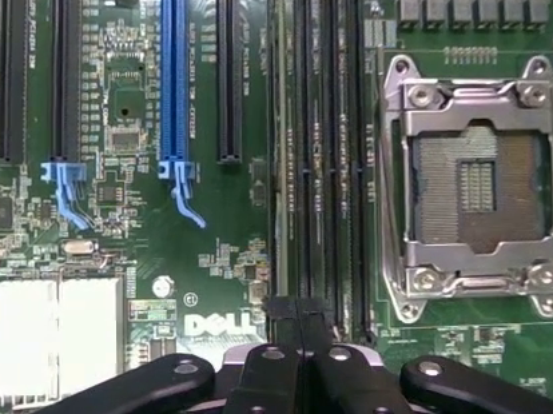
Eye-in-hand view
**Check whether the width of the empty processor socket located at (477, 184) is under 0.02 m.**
no

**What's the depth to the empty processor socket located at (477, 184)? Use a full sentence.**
The empty processor socket located at (477, 184) appears at a camera distance of 8.0 in.

